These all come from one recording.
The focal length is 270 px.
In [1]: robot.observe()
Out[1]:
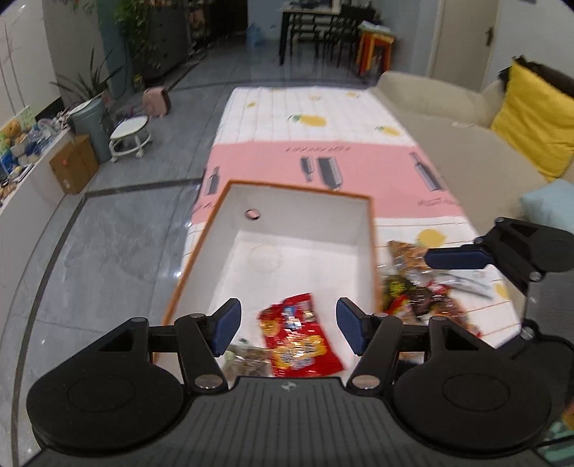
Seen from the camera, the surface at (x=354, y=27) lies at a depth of 234 cm.
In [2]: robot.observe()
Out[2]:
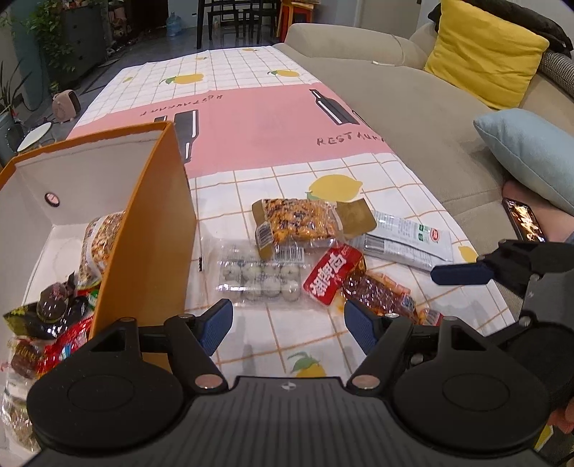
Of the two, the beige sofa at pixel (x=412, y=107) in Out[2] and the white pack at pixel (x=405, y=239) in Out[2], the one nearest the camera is the white pack.
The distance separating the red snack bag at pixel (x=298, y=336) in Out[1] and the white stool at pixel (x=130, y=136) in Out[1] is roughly 164 cm.
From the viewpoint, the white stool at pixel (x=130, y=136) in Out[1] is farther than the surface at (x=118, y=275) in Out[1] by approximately 51 cm.
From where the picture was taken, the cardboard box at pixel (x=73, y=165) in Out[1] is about 111 cm away.
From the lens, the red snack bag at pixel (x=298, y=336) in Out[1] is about 33 cm away.
